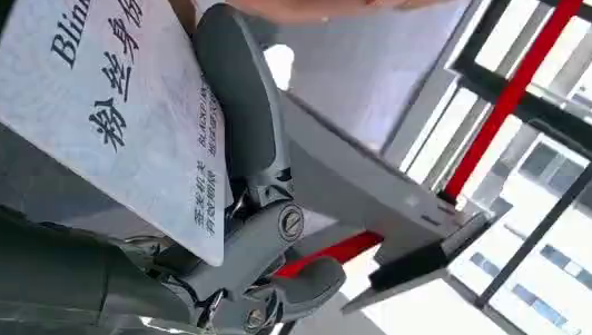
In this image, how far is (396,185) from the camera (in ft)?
4.310

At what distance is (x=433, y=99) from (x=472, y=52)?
41.9 cm

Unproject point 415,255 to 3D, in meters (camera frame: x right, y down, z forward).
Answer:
(0.276, 0.204, 1.159)

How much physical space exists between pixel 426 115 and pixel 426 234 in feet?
7.508

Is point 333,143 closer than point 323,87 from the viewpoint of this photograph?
Yes

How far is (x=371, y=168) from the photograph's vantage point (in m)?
1.356

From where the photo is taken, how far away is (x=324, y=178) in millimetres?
1280

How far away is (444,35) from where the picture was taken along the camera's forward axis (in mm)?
3027

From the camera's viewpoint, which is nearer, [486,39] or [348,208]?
[348,208]

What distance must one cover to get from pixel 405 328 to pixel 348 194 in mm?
2032

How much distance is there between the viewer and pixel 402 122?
3378 millimetres

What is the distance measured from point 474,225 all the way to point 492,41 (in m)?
2.498

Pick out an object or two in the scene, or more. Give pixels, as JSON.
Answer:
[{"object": "card", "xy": [111, 86]}]

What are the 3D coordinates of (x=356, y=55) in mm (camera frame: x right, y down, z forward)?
(291, -549, 2351)

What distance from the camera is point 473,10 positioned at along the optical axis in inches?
122.98

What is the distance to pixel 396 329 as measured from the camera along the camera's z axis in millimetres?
2961

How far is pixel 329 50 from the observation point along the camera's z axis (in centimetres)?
215.9

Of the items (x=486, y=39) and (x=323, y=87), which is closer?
(x=323, y=87)
